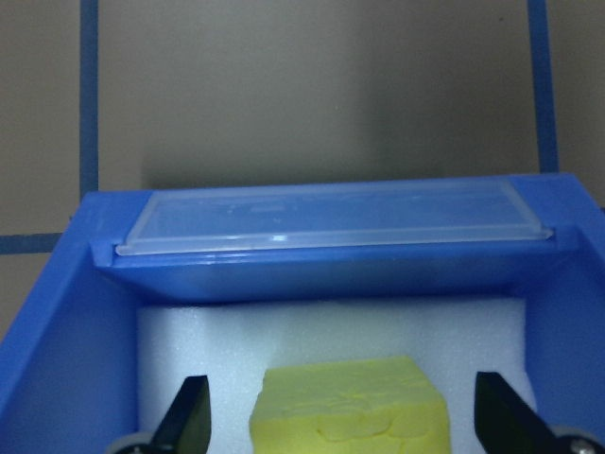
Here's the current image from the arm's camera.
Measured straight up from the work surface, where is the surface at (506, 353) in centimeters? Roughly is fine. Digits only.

3

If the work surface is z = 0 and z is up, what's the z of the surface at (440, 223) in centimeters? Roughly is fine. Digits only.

6

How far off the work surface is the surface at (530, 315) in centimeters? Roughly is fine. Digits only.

4

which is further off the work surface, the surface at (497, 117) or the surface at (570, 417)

surface at (570, 417)

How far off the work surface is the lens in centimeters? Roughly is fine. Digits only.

23

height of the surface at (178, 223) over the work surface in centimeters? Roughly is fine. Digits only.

6

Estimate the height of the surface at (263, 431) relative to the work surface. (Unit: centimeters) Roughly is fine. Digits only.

9

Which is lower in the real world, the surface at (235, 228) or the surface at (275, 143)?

surface at (275, 143)

